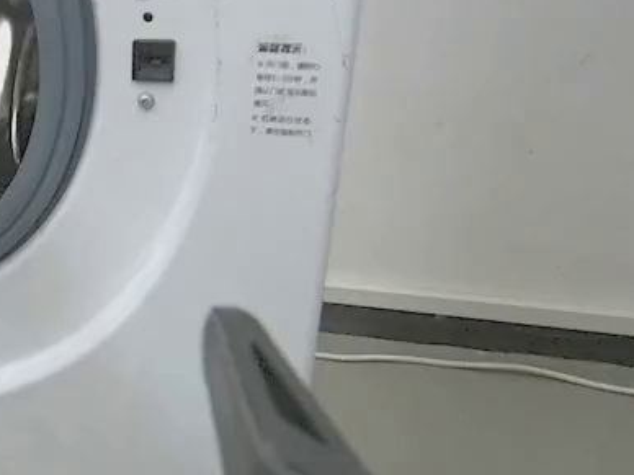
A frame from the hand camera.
how far away is the surface at column 128, row 74 from the camera in this shot
Use millimetres.

The camera is 423 millimeters from the surface at column 128, row 74.

Kindly provide the distance between the surface at column 128, row 74 and the surface at column 401, row 371. Use millimetres.

Roughly 698 millimeters.

If I'm looking through this camera, how far away is the surface at column 479, row 98 (millimetres)?

963 millimeters from the camera.

Depth to the surface at column 182, row 160, please. Use millimetres.

Its depth is about 441 millimeters.

What's the distance to the surface at column 621, row 426 from the camera position (millimetres)?

Looks like 1001 millimeters.

